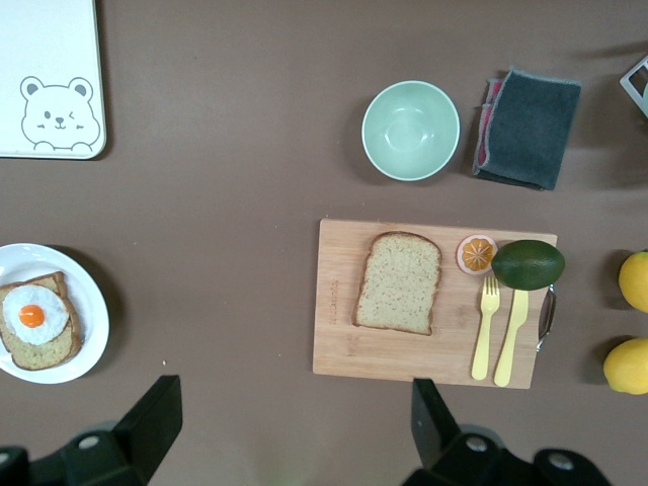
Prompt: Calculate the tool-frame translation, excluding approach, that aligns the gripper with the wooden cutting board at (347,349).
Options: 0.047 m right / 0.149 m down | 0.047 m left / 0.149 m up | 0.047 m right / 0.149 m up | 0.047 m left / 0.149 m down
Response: 0.047 m right / 0.149 m down

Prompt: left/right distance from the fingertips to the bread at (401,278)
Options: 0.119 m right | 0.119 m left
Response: 0.119 m right

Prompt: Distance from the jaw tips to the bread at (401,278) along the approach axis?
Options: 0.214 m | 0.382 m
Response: 0.382 m

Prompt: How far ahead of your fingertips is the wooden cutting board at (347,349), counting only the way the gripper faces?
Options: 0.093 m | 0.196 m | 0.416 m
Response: 0.416 m

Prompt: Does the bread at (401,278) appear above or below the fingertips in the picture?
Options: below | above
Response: above

